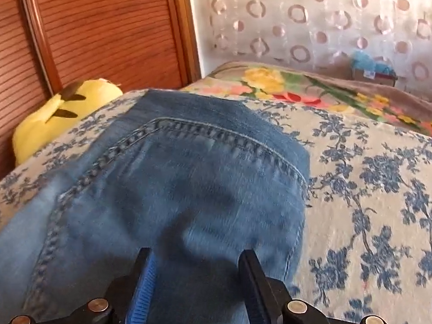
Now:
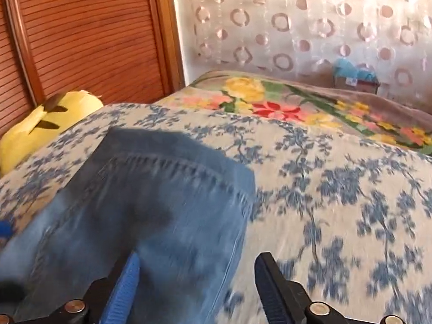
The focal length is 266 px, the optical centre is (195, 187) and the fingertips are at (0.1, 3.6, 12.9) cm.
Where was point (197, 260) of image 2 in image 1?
[257, 248]
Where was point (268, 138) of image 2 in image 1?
[304, 125]
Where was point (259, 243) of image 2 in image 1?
[310, 231]
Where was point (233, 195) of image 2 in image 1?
[293, 177]
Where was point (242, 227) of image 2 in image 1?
[303, 211]
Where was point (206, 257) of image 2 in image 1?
[266, 244]
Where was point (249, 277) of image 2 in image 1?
[305, 266]
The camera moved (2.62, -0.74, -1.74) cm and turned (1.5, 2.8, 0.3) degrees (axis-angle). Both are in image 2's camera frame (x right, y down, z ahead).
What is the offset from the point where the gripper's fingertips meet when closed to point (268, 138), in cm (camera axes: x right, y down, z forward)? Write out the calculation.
In image 1: (304, 125)
Lens distortion: too large to triangulate
Depth ≈ 32.9 cm
Right of the camera ≈ 9.3 cm
Down from the camera ≈ -6.2 cm
Offset = (right, down, depth) - fingertips = (9.3, -6.2, 32.9) - (0.1, 3.6, 12.9) = (9.2, -9.8, 20.0) cm
Between the fingers? no
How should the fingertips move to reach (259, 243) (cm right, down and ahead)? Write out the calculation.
In image 1: (310, 231)
Lens distortion: too large to triangulate
Depth ≈ 20.8 cm
Right of the camera ≈ 5.2 cm
Down from the camera ≈ 4.6 cm
Offset = (right, down, depth) - fingertips = (5.2, 4.6, 20.8) - (0.1, 3.6, 12.9) = (5.1, 1.0, 7.9) cm
Between the fingers? no
